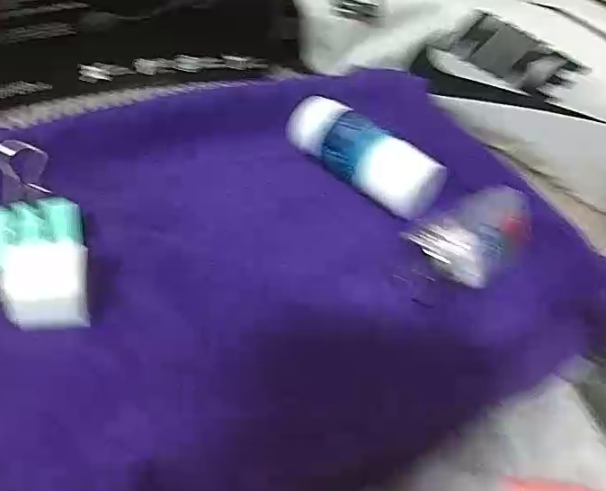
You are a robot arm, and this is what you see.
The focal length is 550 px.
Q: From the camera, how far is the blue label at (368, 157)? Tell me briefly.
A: Depth: 28.5 centimeters.
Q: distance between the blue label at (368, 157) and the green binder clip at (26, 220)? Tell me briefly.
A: Looks like 16.9 centimeters.
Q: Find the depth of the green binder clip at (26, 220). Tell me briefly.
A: Roughly 21.5 centimeters from the viewpoint.
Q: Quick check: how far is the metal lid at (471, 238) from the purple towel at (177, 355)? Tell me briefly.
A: Around 14.2 centimeters.
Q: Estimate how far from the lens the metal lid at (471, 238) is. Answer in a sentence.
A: The depth is 24.9 centimeters.
